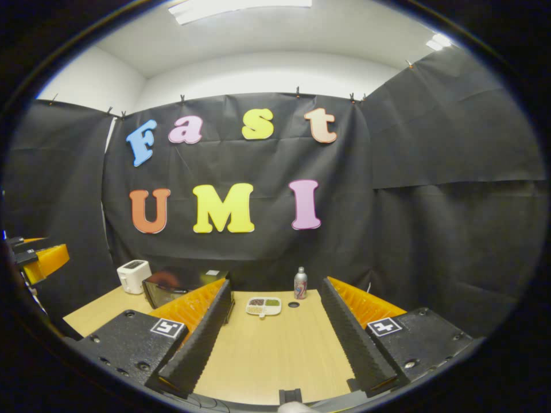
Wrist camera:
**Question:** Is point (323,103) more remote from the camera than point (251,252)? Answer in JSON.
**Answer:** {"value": true}

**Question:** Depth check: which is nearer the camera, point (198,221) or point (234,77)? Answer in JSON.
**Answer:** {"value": "point (198,221)"}

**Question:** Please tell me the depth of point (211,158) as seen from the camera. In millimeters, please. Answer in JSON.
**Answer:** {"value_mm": 1059}

